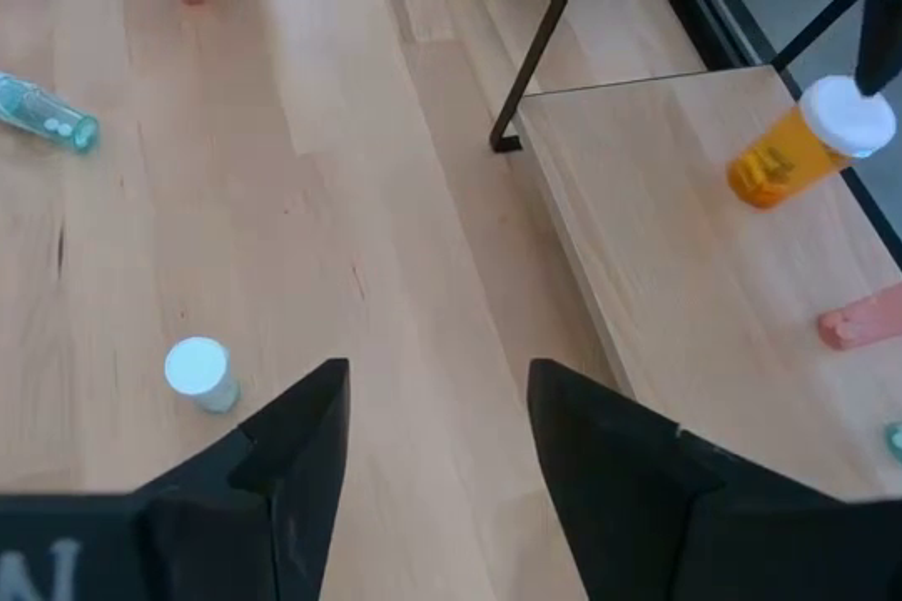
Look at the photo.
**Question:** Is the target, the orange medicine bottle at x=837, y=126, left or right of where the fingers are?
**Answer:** Right

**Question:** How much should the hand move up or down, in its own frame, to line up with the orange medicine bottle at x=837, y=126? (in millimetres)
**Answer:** Up by 42 millimetres

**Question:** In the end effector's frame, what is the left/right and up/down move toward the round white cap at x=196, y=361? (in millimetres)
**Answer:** Left by 97 millimetres, down by 54 millimetres

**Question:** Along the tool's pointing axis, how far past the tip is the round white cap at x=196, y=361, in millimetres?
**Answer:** About 117 millimetres

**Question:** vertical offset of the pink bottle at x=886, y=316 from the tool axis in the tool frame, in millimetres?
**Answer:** Down by 47 millimetres

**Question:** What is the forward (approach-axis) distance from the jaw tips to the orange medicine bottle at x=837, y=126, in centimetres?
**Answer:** About 18.4 centimetres

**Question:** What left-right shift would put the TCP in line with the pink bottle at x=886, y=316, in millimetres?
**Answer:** Right by 235 millimetres

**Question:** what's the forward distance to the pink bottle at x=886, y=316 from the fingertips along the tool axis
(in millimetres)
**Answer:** About 151 millimetres

